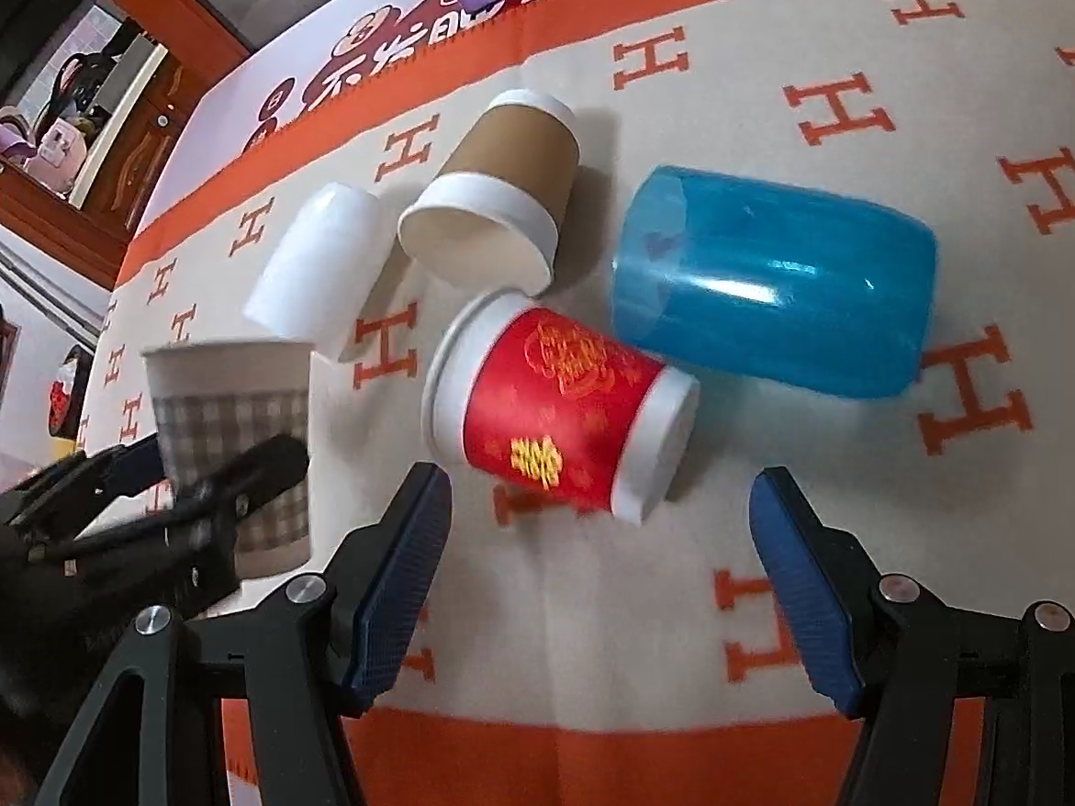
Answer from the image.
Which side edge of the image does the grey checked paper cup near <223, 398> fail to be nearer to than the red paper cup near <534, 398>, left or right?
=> right
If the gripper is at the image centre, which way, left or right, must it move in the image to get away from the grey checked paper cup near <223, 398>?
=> right
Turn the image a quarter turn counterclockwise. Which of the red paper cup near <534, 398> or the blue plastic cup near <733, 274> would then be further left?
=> the blue plastic cup
